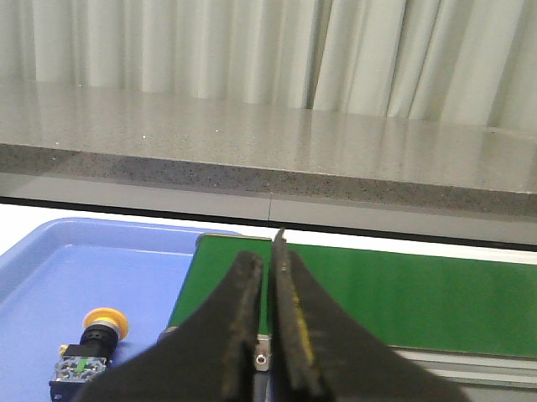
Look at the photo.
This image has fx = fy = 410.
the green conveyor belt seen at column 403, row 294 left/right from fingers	Right by 0.123 m.
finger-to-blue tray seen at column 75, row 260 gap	0.445 m.
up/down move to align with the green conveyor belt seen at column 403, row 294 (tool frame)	Down by 0.150 m.
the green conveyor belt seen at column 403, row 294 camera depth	0.370 m.
